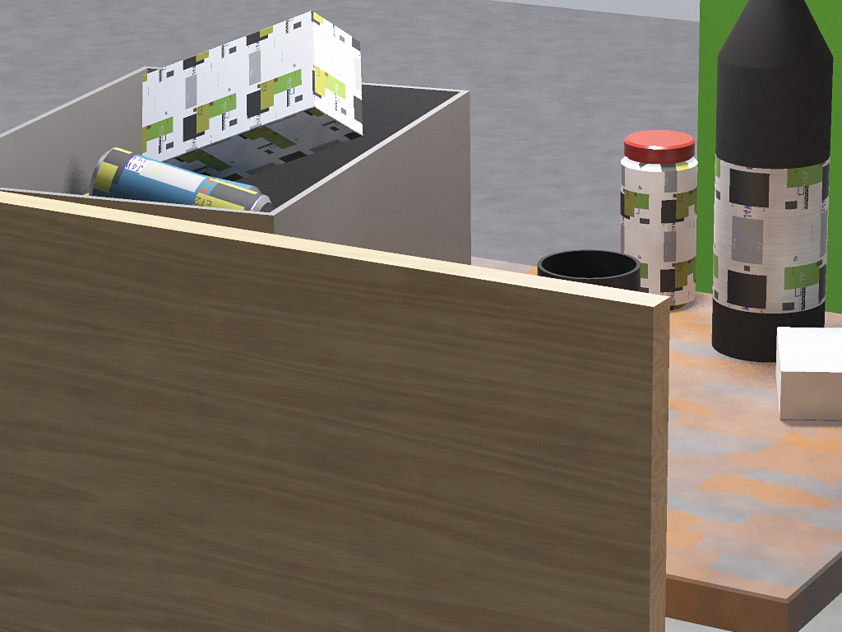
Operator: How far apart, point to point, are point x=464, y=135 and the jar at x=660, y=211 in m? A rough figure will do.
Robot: 0.2 metres.
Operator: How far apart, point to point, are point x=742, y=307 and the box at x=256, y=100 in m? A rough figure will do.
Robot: 0.4 metres.
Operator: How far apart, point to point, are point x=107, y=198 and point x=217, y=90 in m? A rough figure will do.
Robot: 0.2 metres.
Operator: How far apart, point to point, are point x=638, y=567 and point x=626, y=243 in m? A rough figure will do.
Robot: 0.8 metres.
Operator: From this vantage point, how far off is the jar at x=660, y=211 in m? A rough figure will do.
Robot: 2.3 metres.
